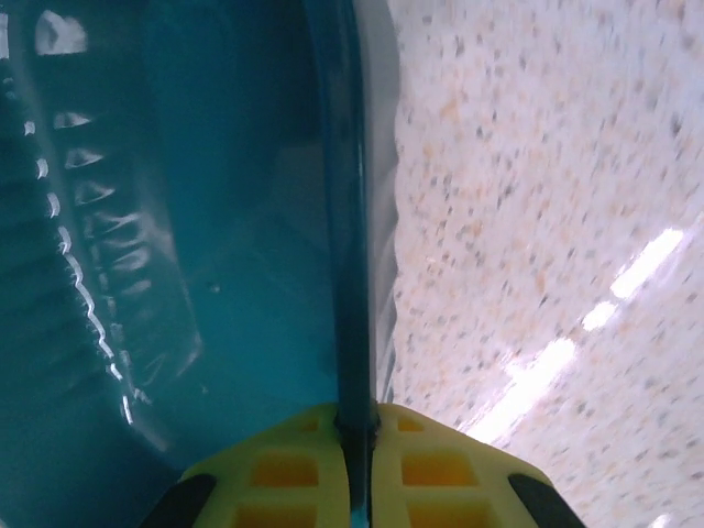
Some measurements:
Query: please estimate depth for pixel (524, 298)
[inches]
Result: It's roughly 6.7 in from the lens.
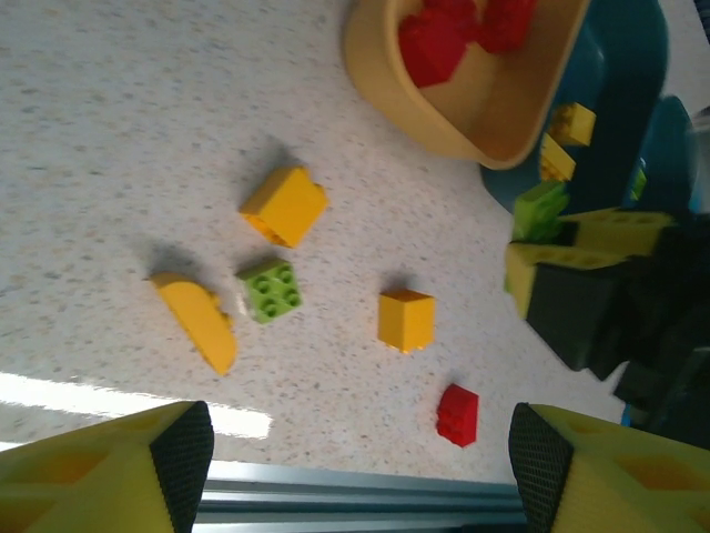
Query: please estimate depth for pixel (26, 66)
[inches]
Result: It's roughly 7.8 in from the lens.
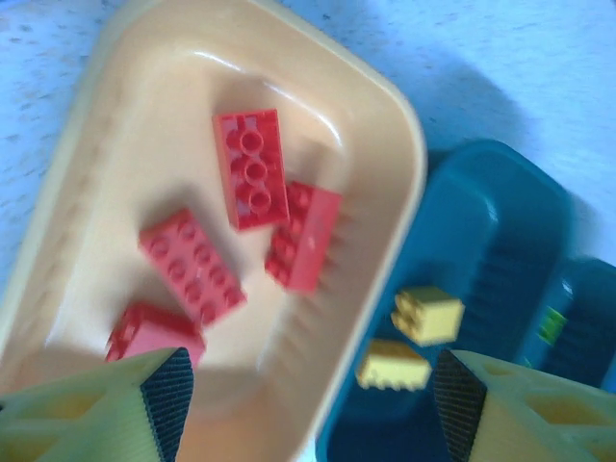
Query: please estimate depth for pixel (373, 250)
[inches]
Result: It's roughly 8.5 in from the lens.
